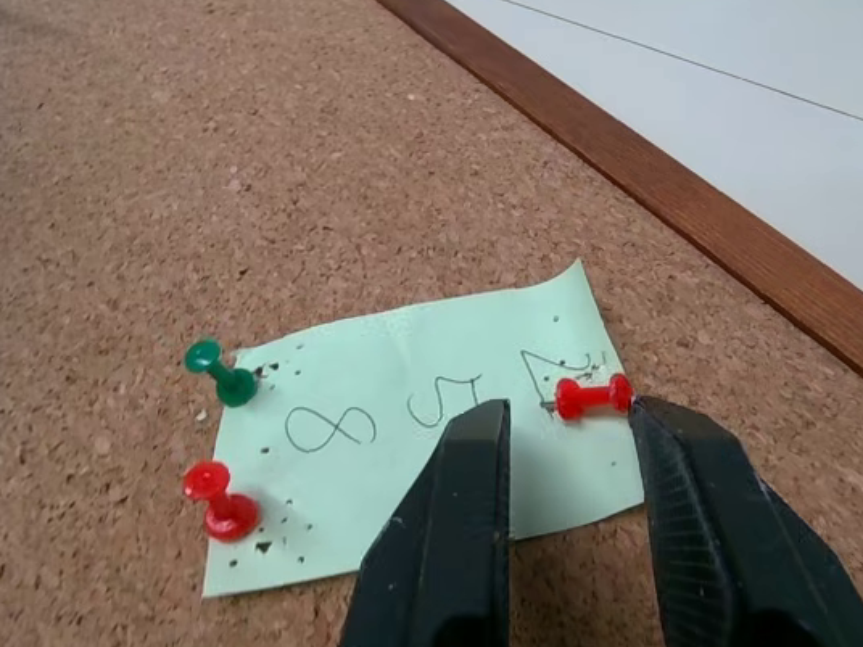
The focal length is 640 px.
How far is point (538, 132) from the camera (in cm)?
17.1
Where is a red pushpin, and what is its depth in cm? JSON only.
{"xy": [219, 498], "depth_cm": 9.2}
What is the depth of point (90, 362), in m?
0.12
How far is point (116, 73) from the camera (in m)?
0.19
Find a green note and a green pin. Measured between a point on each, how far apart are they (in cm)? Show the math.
Green note: at (422, 428), depth ≈ 11.4 cm
Green pin: at (218, 374), depth ≈ 11.1 cm
Offset in the image plane ≈ 3.7 cm
Depth offset = 11.4 − 11.1 = 0.3 cm
Distance = √(offset in the image plane² + depth offset²) = √(3.7² + 0.3²) = 3.7 cm
